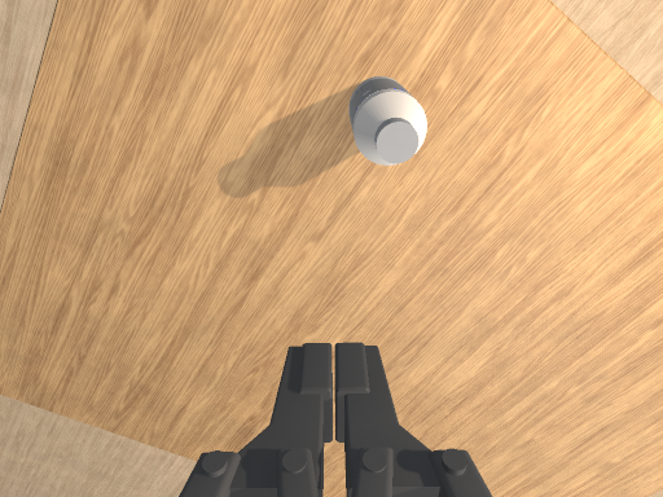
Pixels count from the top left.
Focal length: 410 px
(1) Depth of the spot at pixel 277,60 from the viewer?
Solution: 37 centimeters
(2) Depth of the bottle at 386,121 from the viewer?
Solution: 29 centimeters
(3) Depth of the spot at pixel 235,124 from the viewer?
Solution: 40 centimeters
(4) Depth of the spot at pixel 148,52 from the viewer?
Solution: 37 centimeters
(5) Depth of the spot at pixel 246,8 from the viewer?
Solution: 35 centimeters
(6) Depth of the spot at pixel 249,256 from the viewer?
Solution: 48 centimeters
